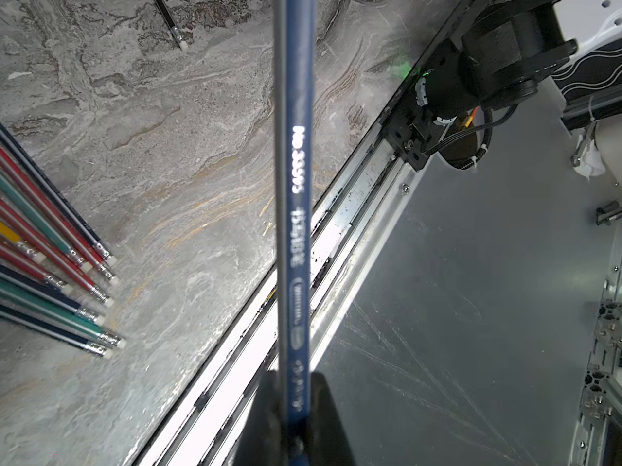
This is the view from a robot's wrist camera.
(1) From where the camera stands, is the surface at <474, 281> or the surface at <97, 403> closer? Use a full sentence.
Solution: Comparing the surface at <474, 281> and the surface at <97, 403>, the smaller distance from the camera belongs to the surface at <97, 403>.
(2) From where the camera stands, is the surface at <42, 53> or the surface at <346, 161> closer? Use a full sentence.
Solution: Comparing the surface at <42, 53> and the surface at <346, 161>, the smaller distance from the camera belongs to the surface at <42, 53>.
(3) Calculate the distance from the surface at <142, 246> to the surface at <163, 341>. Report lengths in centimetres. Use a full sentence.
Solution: The direct distance between the surface at <142, 246> and the surface at <163, 341> works out to 7 cm.
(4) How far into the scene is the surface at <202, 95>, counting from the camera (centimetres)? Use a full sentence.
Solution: From the lens, the surface at <202, 95> is about 29 cm away.
